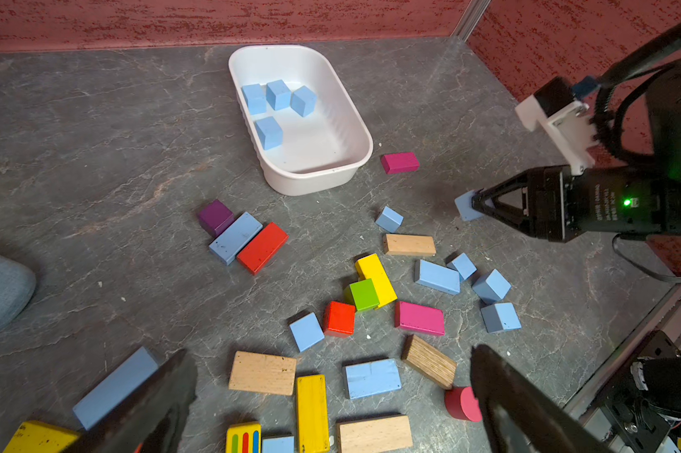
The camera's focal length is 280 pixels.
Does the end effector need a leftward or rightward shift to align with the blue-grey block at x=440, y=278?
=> right
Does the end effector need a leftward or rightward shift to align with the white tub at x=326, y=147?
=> left
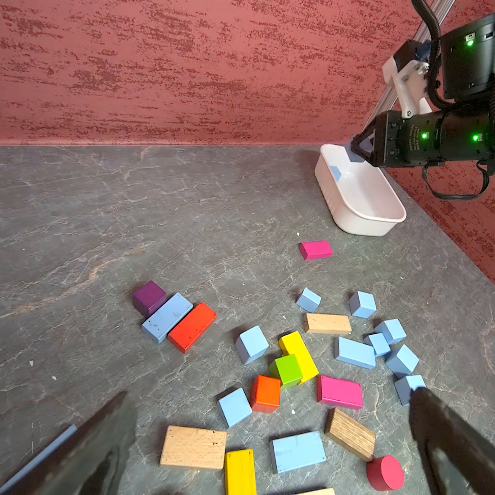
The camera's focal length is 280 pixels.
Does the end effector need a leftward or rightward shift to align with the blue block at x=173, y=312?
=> left
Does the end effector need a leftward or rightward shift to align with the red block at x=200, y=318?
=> left
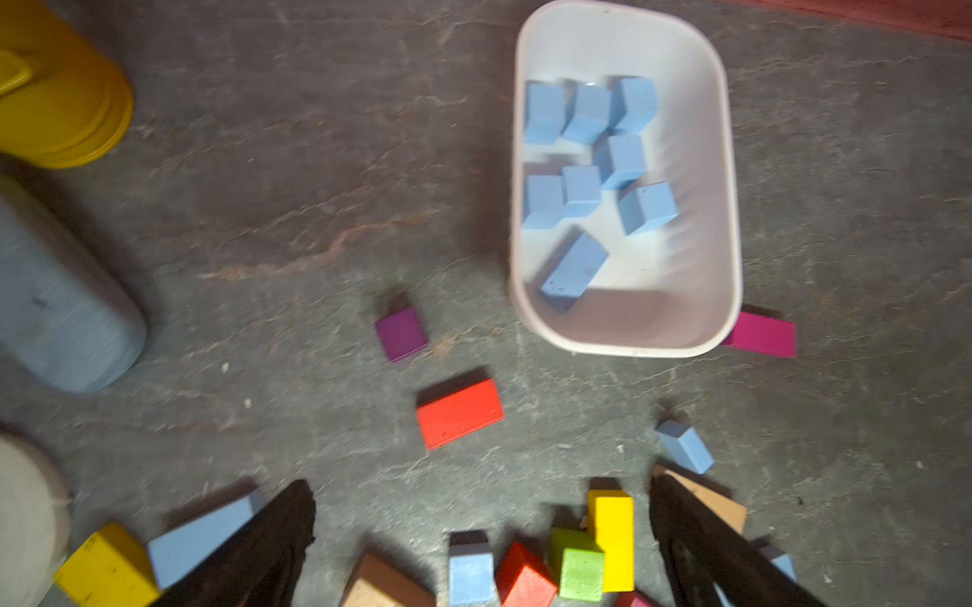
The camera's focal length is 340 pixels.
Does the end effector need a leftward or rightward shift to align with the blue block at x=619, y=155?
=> right
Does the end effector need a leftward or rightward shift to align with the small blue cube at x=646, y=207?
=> right
